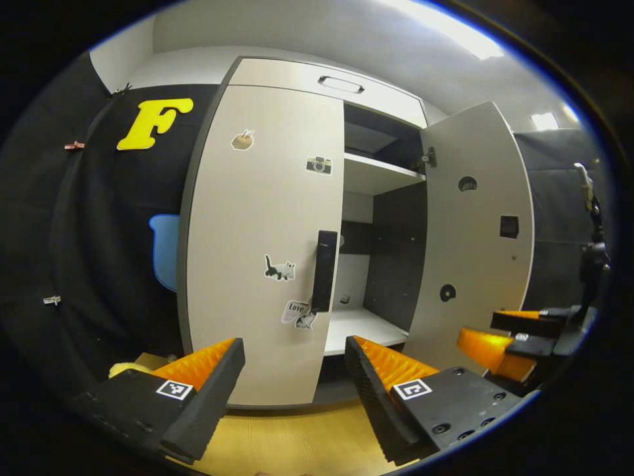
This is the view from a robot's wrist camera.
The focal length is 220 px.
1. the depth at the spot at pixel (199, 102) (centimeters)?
The camera is 55.9 centimeters from the spot at pixel (199, 102).
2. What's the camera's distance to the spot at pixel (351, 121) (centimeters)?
Close to 46.5 centimeters.
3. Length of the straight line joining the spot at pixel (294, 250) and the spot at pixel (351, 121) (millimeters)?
That's roughly 405 millimeters.
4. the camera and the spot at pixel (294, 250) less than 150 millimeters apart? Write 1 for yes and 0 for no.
0
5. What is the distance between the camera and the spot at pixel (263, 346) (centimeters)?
Estimated at 32.4 centimeters.
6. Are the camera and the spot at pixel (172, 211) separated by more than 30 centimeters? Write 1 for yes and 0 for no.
1
